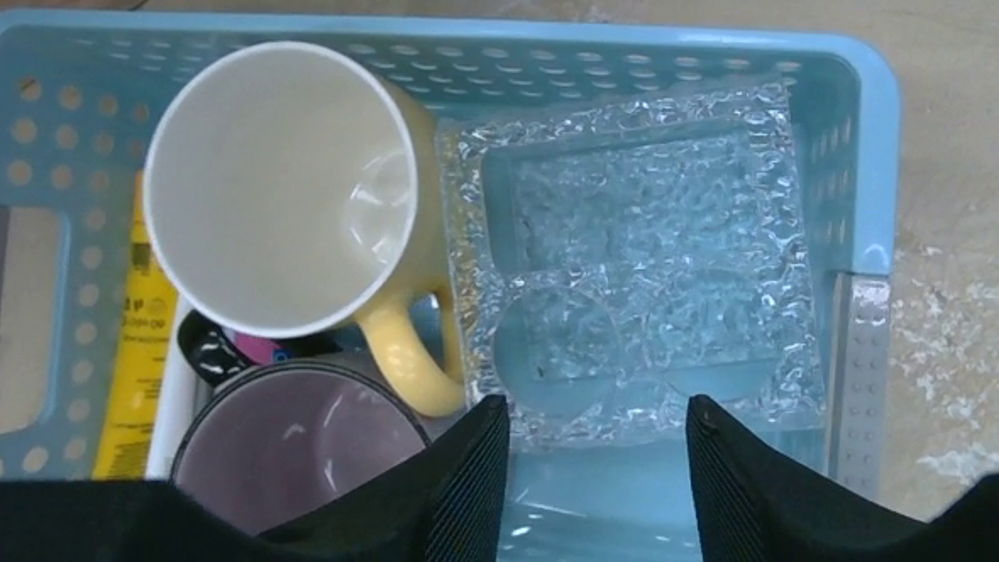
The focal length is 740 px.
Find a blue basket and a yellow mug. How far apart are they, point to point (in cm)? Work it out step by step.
Blue basket: pixel (75, 70), depth ≈ 26.4 cm
Yellow mug: pixel (288, 180), depth ≈ 24.9 cm
Gap across the image ≈ 9.4 cm
Depth gap = 26.4 - 24.9 = 1.5 cm
Distance = sqrt(gap across the image^2 + depth gap^2) = sqrt(9.4^2 + 1.5^2) = 9.5 cm
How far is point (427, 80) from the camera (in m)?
0.265
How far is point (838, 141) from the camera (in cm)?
22.0
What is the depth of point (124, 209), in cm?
29.1
